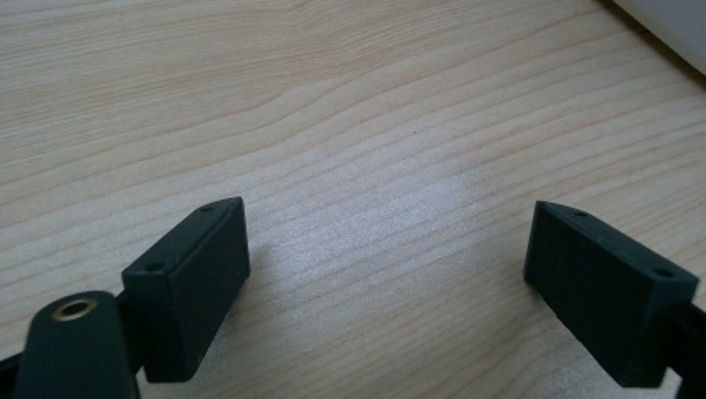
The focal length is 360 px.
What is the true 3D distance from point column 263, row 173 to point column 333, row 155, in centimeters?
2.4 centimeters

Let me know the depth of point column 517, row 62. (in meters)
0.144 meters

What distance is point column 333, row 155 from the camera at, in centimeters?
12.2 centimeters

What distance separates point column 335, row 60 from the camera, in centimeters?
14.3 centimeters

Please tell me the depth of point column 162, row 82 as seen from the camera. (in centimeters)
13.6 centimeters

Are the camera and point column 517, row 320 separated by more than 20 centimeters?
no

